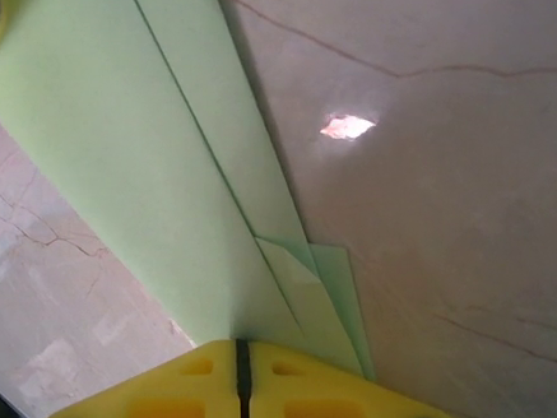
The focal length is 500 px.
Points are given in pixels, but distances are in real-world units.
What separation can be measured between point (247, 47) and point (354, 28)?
0.014 m

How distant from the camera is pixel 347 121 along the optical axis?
58 millimetres

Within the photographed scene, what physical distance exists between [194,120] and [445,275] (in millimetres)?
39

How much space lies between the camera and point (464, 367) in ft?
0.224

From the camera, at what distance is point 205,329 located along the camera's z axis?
0.324 ft

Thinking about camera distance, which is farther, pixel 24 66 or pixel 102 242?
pixel 102 242

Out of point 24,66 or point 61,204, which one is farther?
point 61,204

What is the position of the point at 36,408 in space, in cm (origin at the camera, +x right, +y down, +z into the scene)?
(-11.5, 9.5, 23.4)

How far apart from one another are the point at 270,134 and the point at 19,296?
5.30 inches

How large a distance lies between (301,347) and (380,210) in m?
0.033

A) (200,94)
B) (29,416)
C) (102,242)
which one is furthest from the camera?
(29,416)

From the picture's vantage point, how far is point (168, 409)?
70mm

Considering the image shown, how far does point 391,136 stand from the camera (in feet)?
0.184

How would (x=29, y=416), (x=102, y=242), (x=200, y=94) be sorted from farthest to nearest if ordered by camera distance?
(x=29, y=416) > (x=102, y=242) > (x=200, y=94)

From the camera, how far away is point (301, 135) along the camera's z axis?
63 mm

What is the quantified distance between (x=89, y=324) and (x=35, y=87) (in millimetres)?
73

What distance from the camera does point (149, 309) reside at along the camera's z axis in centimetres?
11.1

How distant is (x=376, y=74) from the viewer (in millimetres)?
53

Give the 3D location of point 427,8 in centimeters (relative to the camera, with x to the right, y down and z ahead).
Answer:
(1.4, -1.9, 4.7)

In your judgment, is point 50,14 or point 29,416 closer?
point 50,14

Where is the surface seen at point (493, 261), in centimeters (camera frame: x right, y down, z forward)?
(2.4, 0.6, 5.7)

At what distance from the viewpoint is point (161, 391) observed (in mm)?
71

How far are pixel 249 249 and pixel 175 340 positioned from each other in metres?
0.044
